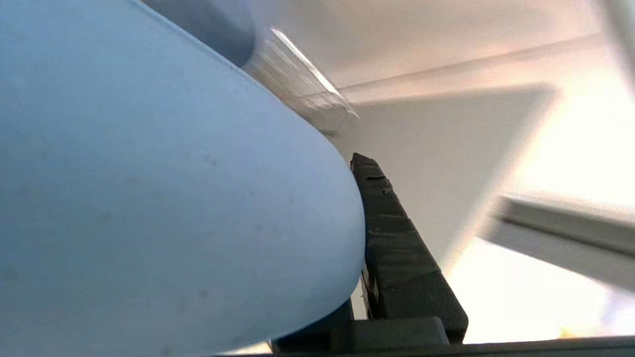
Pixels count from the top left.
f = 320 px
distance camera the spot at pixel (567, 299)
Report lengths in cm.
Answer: Approx. 46.7 cm.
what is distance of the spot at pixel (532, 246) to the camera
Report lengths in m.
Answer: Approx. 0.542 m.
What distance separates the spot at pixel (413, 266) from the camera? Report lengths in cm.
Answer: Approx. 7.8 cm.
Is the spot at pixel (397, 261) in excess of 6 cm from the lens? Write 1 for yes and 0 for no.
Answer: 1
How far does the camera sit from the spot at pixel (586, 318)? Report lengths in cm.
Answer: Approx. 43.7 cm.
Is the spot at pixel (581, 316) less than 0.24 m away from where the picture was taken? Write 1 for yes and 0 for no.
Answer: 0
